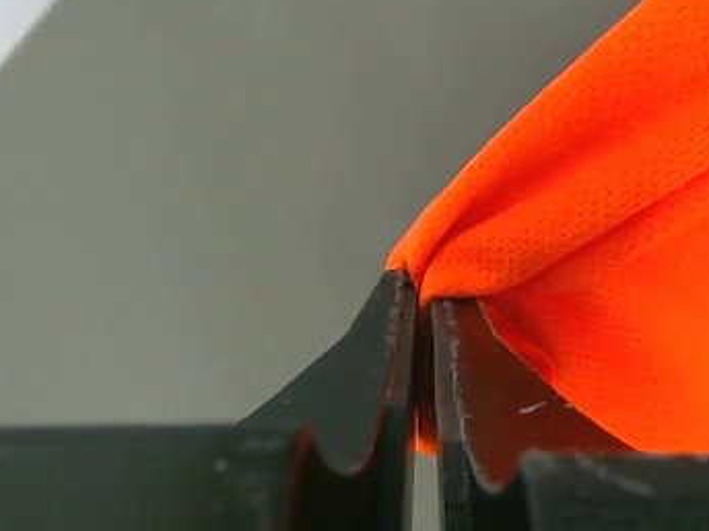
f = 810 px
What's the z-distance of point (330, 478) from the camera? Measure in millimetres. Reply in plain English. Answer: The camera is separated from point (330, 478) by 43 mm.
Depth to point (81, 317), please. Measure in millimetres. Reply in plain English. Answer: In camera coordinates, point (81, 317) has a depth of 314 mm.
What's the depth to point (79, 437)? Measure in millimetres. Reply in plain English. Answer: Point (79, 437) sits 37 mm from the camera.
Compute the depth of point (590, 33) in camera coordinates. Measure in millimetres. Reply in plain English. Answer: The estimated depth of point (590, 33) from the camera is 172 mm.
